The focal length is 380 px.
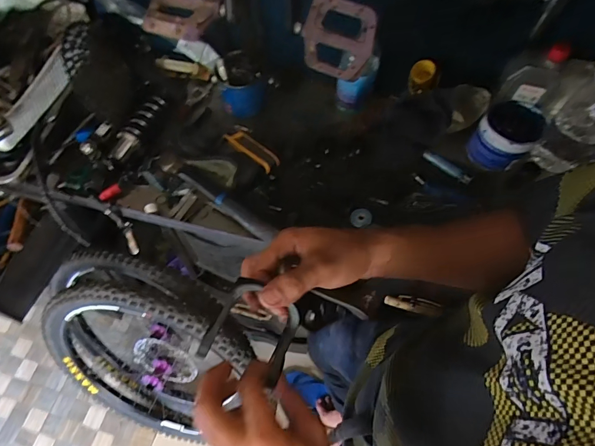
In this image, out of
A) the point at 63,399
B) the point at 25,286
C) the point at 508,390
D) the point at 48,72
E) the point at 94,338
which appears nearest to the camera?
the point at 508,390

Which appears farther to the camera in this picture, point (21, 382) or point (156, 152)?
point (21, 382)

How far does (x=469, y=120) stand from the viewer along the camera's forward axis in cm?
76.7

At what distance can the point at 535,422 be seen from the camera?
0.23 m

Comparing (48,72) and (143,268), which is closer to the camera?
(48,72)

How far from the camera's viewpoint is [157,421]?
3.949ft

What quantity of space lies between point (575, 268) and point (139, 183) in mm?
695

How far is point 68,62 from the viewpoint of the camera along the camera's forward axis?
65.0cm

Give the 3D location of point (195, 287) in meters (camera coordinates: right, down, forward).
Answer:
(-0.249, 0.157, 0.897)

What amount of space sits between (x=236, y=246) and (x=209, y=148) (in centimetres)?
20.1

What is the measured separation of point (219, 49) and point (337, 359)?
27.06 inches

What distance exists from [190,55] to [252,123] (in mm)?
218

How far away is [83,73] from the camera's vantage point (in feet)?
2.18

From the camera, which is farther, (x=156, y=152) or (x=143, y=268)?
(x=143, y=268)

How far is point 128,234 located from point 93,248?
262 millimetres

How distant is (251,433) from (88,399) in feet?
4.15

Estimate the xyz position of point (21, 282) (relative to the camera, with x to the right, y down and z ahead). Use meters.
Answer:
(-0.623, 0.135, 0.808)

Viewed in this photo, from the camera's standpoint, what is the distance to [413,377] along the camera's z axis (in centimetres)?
36.7

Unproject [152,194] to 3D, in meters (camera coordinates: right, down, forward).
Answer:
(-0.283, -0.055, 0.718)

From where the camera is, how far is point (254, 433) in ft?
0.92

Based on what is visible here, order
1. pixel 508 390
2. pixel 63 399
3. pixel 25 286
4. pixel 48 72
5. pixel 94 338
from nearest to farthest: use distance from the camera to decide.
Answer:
pixel 508 390 < pixel 48 72 < pixel 25 286 < pixel 94 338 < pixel 63 399

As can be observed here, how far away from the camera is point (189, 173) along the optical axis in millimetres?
703

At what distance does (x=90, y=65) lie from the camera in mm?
679
